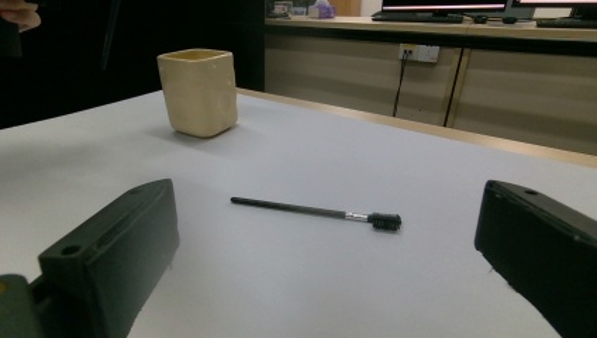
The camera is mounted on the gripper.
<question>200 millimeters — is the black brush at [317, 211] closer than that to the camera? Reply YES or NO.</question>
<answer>NO.</answer>
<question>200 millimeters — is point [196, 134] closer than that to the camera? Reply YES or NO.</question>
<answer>NO.</answer>
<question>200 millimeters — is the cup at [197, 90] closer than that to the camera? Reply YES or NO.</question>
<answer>NO.</answer>
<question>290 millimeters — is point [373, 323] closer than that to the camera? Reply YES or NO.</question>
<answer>YES.</answer>
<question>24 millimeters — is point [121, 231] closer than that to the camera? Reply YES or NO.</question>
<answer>NO.</answer>
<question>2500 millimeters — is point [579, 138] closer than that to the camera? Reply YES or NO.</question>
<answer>YES.</answer>
